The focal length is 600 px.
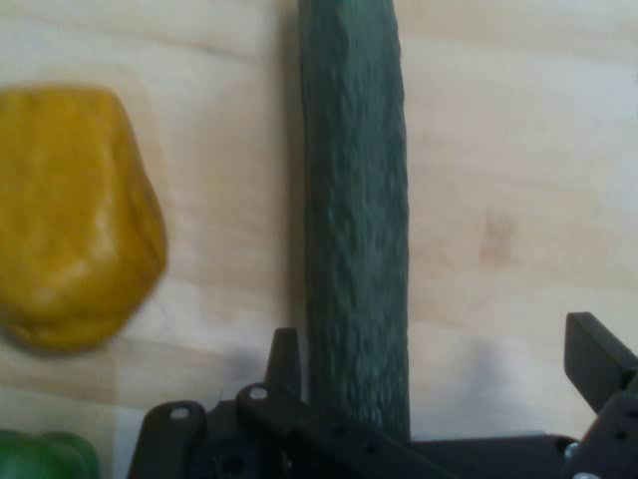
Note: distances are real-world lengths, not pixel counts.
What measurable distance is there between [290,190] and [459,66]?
0.09m

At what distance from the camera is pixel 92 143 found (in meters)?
0.20

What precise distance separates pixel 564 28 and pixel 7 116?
22.4 centimetres

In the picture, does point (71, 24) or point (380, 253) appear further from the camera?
point (71, 24)

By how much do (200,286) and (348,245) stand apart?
66 millimetres

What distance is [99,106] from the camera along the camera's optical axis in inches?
7.98

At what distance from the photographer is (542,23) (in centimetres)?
26.4

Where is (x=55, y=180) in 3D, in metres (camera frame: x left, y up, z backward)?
(0.083, 0.018, -0.190)

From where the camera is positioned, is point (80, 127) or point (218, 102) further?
point (218, 102)

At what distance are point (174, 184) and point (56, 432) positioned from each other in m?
0.10

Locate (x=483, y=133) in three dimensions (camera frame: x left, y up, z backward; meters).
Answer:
(-0.068, 0.044, -0.251)

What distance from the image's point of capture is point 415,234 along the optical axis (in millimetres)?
239

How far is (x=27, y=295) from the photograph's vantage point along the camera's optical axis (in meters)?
0.18

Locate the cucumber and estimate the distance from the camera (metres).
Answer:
[356, 230], 0.197 metres

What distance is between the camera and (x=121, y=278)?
19.3cm

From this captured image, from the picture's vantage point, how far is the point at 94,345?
222 millimetres

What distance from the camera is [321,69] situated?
0.694ft

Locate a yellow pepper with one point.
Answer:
(75, 214)
